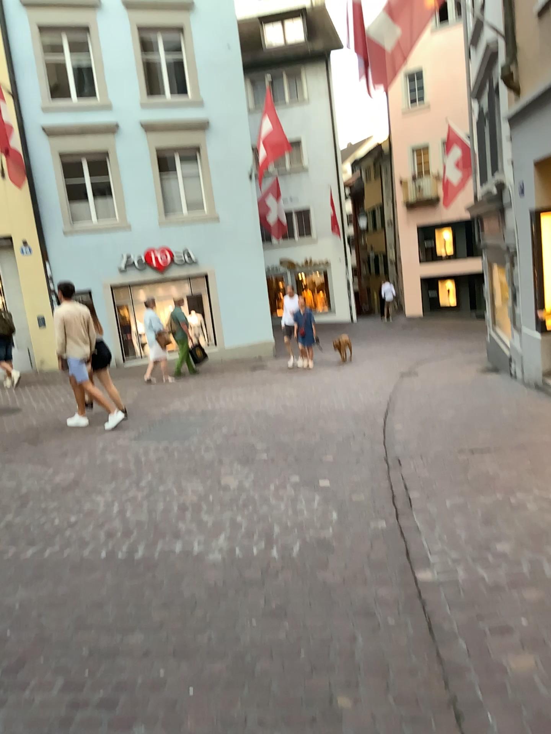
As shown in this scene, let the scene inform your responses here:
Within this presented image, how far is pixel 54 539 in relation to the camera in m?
3.72

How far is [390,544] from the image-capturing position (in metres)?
3.42

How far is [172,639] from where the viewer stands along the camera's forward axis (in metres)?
2.57

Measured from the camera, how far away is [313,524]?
3775 mm

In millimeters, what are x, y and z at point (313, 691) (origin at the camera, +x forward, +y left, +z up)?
(2180, -138, -1186)

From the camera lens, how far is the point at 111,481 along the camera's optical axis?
190 inches

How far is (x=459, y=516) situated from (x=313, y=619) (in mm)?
1450

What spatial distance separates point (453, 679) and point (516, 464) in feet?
8.86

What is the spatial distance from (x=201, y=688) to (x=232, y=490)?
2310mm

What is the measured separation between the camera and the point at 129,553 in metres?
3.46

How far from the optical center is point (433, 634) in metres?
2.50

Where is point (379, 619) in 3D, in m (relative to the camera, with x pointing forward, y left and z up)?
(2.65, -0.45, -1.13)

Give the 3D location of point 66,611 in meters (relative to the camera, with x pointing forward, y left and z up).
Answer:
(2.86, 0.97, -1.18)

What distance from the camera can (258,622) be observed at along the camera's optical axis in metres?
2.67

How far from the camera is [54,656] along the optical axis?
2.49 metres
